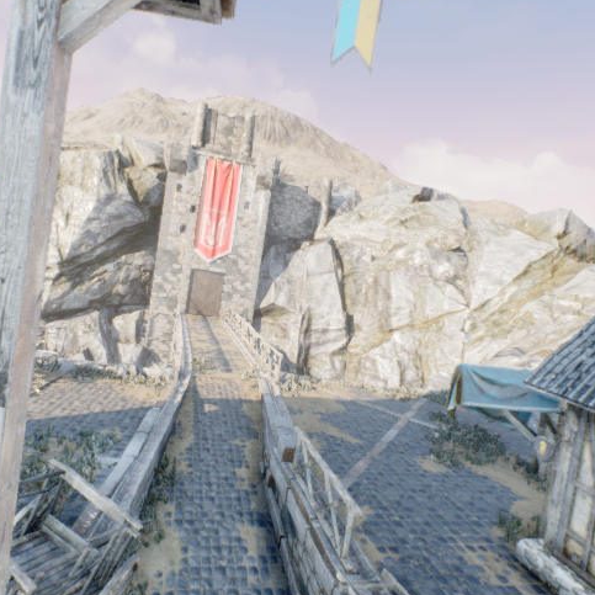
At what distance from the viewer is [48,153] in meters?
2.27

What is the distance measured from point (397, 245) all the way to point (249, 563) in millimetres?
30770

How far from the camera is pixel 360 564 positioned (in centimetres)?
727

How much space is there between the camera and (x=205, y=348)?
71.2 ft

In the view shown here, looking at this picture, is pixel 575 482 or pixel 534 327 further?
pixel 534 327

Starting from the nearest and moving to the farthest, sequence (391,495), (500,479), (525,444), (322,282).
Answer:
(391,495) → (500,479) → (525,444) → (322,282)

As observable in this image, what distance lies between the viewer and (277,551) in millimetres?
9262

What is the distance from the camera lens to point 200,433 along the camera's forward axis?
12.8 m

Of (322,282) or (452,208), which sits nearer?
(322,282)

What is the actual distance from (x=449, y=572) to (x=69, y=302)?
103 ft

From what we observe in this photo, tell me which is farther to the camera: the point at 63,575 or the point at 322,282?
the point at 322,282

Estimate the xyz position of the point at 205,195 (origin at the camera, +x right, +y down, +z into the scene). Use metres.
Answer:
(-8.01, -8.81, 32.95)

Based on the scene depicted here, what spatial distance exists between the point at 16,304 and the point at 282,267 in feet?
116

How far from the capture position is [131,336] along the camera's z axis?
32545 mm

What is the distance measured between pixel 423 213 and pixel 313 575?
35.7 metres

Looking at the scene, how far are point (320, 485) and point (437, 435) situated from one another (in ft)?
21.7

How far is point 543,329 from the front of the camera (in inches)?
1018

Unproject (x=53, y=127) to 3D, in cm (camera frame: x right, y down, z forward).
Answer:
(-151, -106, 228)

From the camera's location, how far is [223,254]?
34.0 m

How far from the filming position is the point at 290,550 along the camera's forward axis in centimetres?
899

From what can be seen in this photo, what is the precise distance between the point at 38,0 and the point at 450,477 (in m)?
12.8

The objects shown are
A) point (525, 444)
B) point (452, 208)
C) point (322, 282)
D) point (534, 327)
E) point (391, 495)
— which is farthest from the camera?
point (452, 208)

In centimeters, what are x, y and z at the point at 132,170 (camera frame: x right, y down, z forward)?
(-1477, -1134, 3353)
